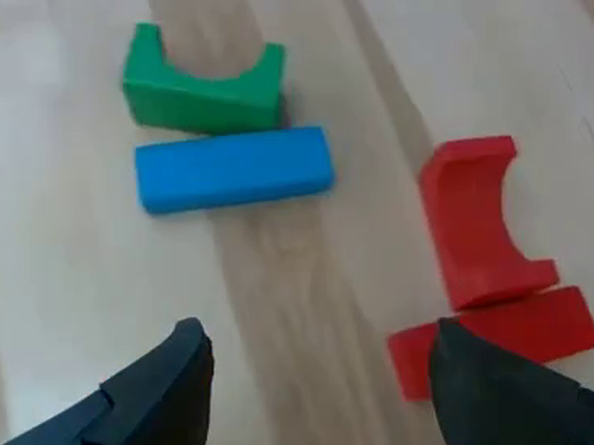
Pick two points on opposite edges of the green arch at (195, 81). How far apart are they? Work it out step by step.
Physical size: about 6.1 cm
Endpoints: (123, 70), (281, 95)
Size in the image = sqrt((281 - 123)^2 + (95 - 70)^2) = 160 px
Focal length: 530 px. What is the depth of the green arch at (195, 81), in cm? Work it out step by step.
Distance from the camera = focal length * physical size / size in the image = 530 * 6.1 / 160 = 20.2 cm
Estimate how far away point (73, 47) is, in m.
0.234
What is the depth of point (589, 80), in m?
0.249
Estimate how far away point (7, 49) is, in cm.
23.1
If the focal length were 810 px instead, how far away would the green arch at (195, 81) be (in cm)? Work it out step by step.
Distance from the camera = focal length * physical size / size in the image = 810 * 6.1 / 160 = 30.9 cm
